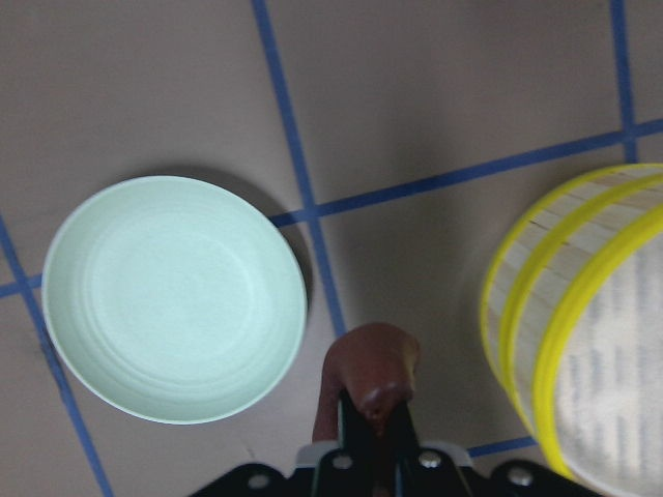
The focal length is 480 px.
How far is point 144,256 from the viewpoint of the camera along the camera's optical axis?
379 millimetres

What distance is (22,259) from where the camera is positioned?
1.267 ft

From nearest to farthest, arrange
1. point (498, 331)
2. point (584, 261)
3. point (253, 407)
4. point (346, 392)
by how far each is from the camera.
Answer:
point (346, 392) < point (584, 261) < point (498, 331) < point (253, 407)

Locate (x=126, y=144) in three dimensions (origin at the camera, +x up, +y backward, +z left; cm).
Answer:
(7.8, -36.3, 15.9)

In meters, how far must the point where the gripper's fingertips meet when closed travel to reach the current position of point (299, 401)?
0.26

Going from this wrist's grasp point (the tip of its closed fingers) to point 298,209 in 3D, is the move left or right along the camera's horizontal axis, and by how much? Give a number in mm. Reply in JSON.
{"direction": "left", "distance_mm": 41}

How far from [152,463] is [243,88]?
334 millimetres

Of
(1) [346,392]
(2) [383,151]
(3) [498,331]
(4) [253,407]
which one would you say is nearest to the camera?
(1) [346,392]

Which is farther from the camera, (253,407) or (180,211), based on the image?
(253,407)

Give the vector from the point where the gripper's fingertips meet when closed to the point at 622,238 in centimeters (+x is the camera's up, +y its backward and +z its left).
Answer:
(6.3, -9.1, -13.8)

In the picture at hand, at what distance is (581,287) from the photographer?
9.99 inches

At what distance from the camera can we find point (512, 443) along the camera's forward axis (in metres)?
0.41

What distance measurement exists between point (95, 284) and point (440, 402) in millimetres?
300

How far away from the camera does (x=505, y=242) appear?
1.204 feet

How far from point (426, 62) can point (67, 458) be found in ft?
1.49

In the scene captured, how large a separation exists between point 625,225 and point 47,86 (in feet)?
1.31

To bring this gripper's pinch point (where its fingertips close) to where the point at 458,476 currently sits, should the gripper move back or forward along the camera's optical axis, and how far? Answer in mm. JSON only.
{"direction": "back", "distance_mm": 51}

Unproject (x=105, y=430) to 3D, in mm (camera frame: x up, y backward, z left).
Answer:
(-161, -421, 203)

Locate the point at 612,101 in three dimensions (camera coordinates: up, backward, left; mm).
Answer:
(106, -347, -201)

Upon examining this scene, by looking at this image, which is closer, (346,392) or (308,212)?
(346,392)

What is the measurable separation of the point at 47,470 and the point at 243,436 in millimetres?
186

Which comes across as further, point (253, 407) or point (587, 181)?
point (253, 407)

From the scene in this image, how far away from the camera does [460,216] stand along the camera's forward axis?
370 millimetres

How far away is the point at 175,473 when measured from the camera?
430mm

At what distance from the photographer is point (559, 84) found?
345mm

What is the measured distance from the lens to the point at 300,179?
0.37 meters

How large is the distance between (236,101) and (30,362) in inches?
11.18
